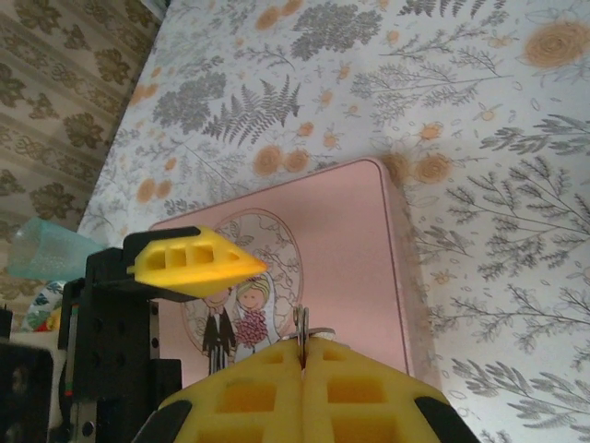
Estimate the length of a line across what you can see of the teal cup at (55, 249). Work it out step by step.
Actual size ≈ 6.8 cm
Edges: (46, 280), (63, 228)
Apparent size = √((63 − 46)² + (280 − 228)²) = 55 px
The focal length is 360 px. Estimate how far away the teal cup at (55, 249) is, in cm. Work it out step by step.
Depth = focal length × actual size / apparent size = 360 × 6.8 / 55 = 44.5 cm
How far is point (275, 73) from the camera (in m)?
0.47
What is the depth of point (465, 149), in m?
0.31
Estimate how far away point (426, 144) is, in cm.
33.0
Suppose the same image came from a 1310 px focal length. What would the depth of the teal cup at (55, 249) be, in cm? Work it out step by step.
Depth = focal length × actual size / apparent size = 1310 × 6.8 / 55 = 162.0 cm
